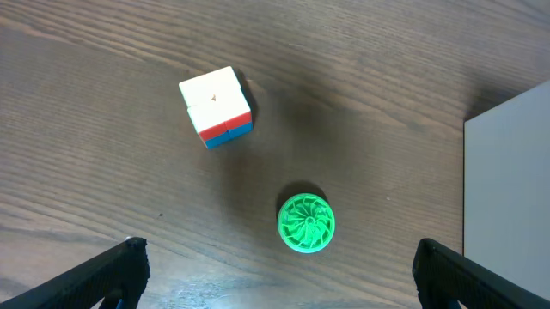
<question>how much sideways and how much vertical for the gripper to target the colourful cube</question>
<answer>Shift it 0.049 m to the left and 0.003 m up.</answer>
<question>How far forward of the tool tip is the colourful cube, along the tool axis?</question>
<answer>Around 0.159 m to go.</answer>
